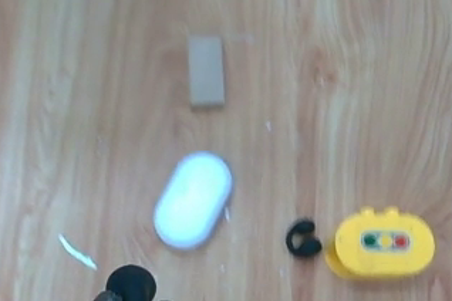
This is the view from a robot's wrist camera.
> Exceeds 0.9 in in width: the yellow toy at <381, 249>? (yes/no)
Yes.
